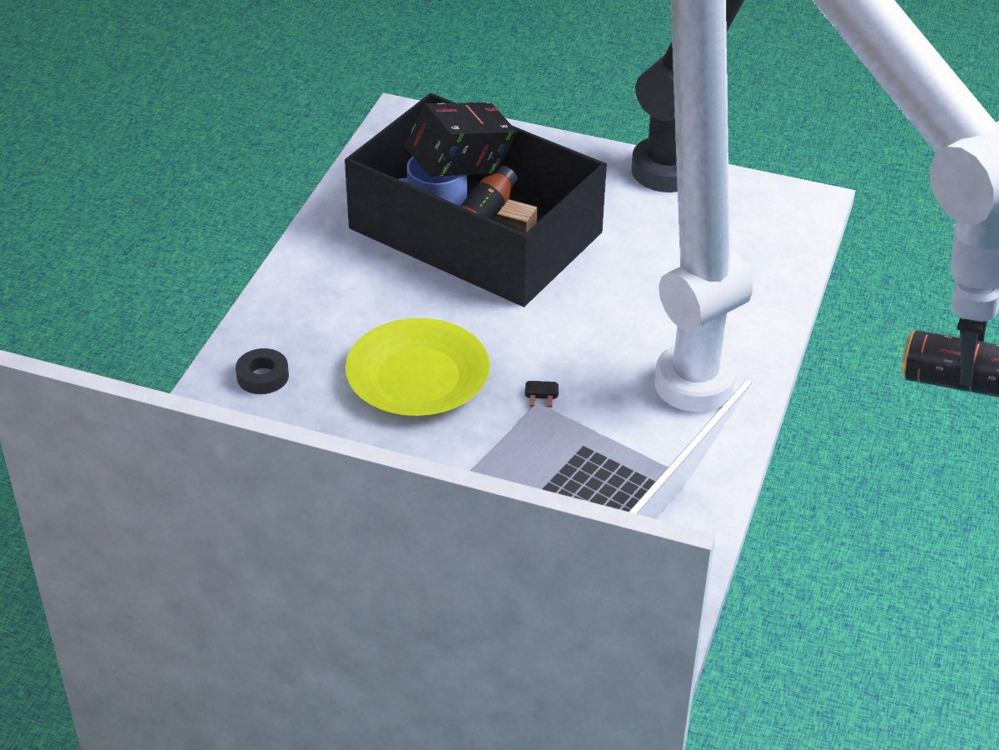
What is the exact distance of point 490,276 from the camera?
7.681 feet

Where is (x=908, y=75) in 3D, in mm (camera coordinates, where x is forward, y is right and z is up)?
(1635, 387, 283)

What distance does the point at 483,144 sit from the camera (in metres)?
2.366

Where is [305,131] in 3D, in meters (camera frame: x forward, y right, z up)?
(4.171, -0.467, 0.587)

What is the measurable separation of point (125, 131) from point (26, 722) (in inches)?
67.73

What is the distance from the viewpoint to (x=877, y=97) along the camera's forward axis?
14.119 ft

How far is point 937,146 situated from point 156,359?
7.366 ft

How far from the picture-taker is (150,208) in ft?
12.929

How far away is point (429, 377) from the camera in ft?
7.309

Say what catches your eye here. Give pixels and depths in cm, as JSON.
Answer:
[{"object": "plug", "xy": [541, 391], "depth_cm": 219.8}, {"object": "plate", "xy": [417, 367], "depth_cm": 224.3}]

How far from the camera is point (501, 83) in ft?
14.211

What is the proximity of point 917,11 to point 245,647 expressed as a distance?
10.711ft

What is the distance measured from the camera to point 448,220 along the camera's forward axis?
2326mm

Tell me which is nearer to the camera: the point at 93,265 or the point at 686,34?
the point at 686,34

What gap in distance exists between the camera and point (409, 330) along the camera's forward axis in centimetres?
227.9

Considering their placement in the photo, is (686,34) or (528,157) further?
(528,157)

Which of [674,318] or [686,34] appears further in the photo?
[674,318]

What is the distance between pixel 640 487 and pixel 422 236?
520mm
